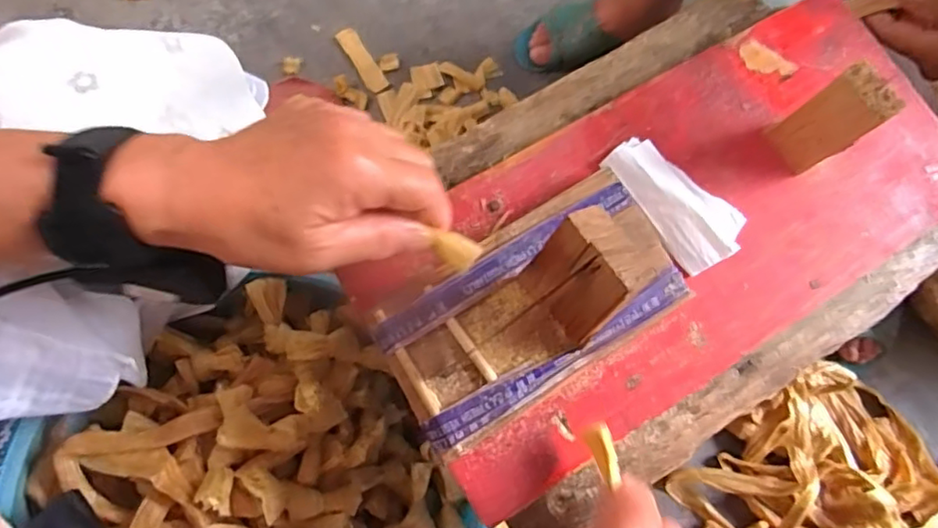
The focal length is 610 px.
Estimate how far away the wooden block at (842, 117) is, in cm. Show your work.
Opposite edges: (781, 159), (886, 81)
True size ≈ 7.4 cm
Apparent size = √((886 - 781)² + (159 - 81)²) = 131 px
Depth = focal length × true size / apparent size = 610 × 7.4 / 131 = 34.5 cm
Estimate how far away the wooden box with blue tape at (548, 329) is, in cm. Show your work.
Opposite edges: (402, 390), (652, 224)
True size ≈ 14.3 cm
Apparent size = √((652 - 402)² + (390 - 224)²) = 300 px
Depth = focal length × true size / apparent size = 610 × 14.3 / 300 = 29.1 cm
